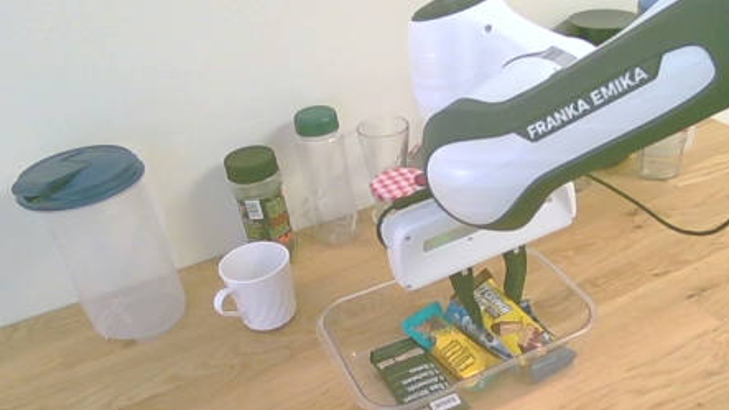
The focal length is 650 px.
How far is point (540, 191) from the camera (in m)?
0.419
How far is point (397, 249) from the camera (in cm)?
60.5
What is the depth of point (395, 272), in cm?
63.0
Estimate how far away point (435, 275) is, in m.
0.639
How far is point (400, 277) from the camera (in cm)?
62.4
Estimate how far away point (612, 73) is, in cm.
34.9
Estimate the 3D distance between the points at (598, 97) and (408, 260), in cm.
29.4
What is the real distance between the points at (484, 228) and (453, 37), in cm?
15.2
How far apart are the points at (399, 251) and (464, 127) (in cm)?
20.6
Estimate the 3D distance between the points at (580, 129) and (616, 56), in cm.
4.7
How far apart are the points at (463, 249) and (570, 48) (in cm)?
22.3
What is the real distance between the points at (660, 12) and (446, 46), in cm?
19.9
